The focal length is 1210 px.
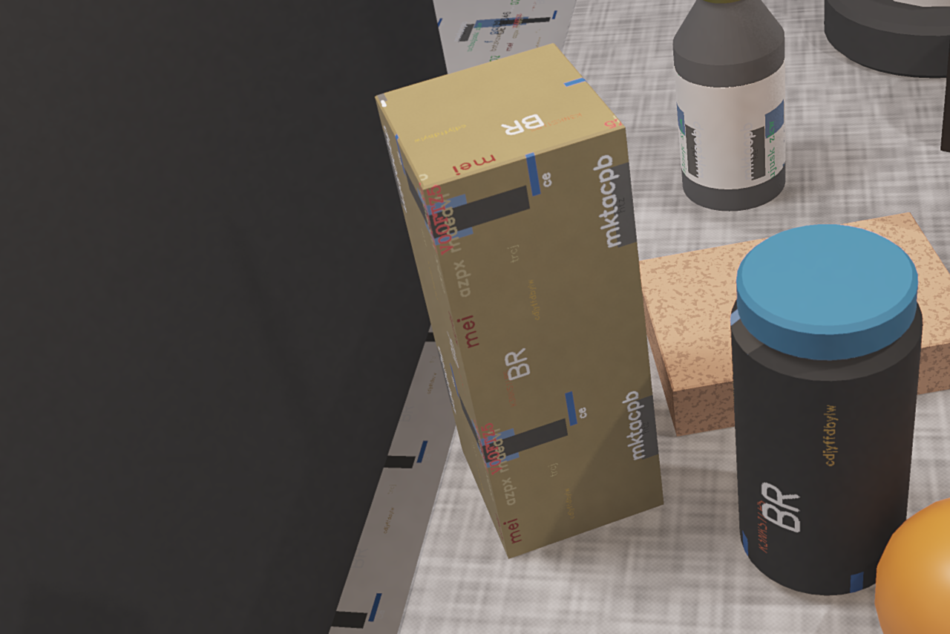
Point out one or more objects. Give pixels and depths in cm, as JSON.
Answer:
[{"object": "box", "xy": [531, 289], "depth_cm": 43.4}]

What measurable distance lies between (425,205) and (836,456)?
166mm

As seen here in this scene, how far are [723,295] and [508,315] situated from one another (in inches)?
6.93

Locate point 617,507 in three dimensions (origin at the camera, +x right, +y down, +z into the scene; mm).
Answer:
(61, 81, 516)

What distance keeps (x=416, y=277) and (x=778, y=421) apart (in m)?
1.19

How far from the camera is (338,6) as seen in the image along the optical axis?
1.32 metres

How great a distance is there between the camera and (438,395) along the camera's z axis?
5.066ft

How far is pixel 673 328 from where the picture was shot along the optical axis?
1.858 feet

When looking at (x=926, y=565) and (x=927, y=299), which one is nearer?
(x=926, y=565)

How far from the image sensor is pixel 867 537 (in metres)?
0.45

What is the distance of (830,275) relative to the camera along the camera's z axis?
0.41 metres

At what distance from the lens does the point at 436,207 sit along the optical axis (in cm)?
40.2

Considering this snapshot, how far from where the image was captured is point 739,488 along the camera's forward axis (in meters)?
0.47

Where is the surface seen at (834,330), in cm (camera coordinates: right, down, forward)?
(11.5, 0.4, 38.8)

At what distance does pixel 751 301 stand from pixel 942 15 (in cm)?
42.4

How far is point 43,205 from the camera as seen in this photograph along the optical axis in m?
0.80

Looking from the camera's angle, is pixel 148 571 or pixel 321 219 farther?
pixel 321 219

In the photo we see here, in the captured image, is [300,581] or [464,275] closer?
[464,275]
